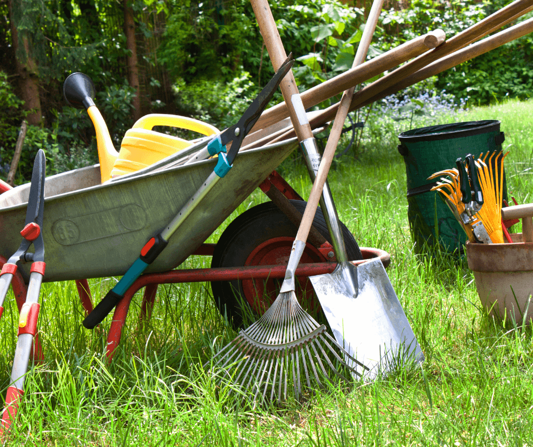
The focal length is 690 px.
Would you mind estimating how wide the green garden waste bag at pixel 433,160 is? Give it in metres. Approximately 0.50 meters.
How wide is the pruning shears in pot at pixel 471,197, for grasping purposes? Give it in metres. Approximately 0.06 meters.
which is deeper the pruning shears in pot at pixel 471,197 or the green garden waste bag at pixel 433,160 The green garden waste bag.
